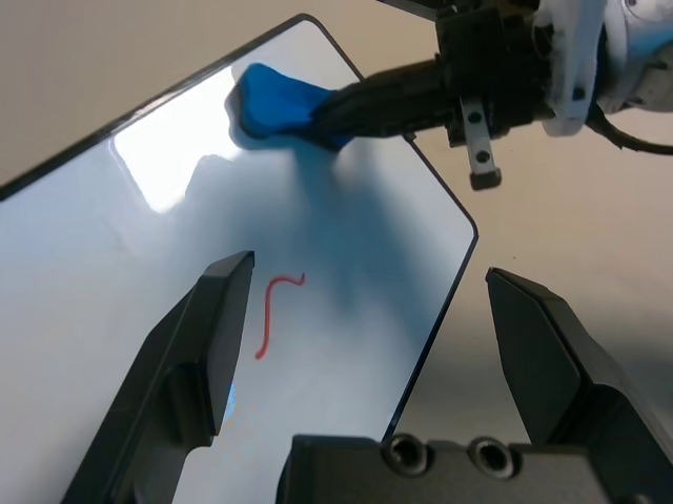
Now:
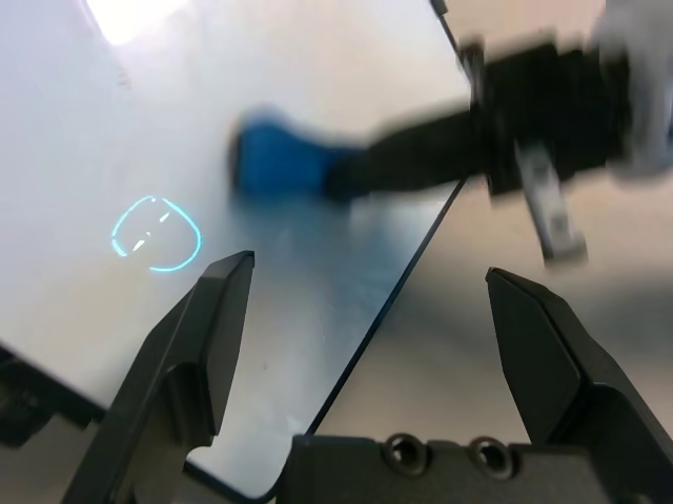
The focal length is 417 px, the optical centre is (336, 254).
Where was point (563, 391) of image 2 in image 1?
on the gripper
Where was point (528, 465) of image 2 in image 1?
on the gripper
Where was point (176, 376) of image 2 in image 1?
on the gripper
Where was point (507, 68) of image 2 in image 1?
moved
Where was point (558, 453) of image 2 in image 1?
on the gripper
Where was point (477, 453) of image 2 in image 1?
on the gripper
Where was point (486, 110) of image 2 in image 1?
moved
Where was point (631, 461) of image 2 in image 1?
on the gripper
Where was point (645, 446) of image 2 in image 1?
on the gripper
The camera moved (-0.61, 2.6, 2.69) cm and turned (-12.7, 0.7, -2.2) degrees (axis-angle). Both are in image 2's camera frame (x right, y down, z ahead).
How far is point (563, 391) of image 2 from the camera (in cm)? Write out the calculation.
Same point in image 1: it moves with the camera, so can't triangulate
Depth by eye: about 8.4 cm
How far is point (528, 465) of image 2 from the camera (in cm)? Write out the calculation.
Same point in image 1: it moves with the camera, so can't triangulate
Depth by eye: about 5.9 cm
